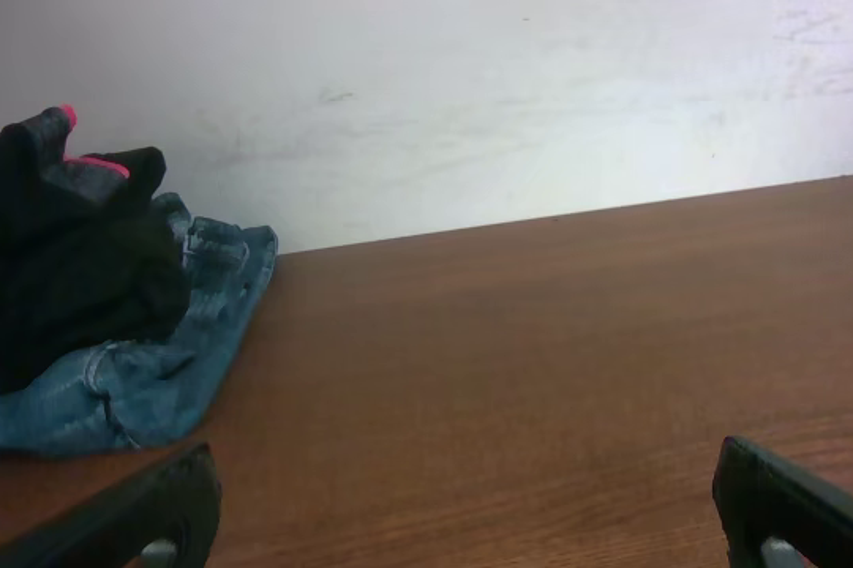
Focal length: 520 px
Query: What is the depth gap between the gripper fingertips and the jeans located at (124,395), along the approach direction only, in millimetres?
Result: About 196 millimetres.
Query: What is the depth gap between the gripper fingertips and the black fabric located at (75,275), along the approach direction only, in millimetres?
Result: About 244 millimetres.
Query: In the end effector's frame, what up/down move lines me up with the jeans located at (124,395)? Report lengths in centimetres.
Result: It's 13.7 centimetres down in the gripper's frame.
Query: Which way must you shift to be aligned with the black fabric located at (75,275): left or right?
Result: Left, judging by the image.
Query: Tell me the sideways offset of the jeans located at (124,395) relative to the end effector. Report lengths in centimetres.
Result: Best guess: 22.7 centimetres left.
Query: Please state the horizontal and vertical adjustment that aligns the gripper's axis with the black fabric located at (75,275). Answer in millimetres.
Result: Move 271 millimetres left and 73 millimetres down.
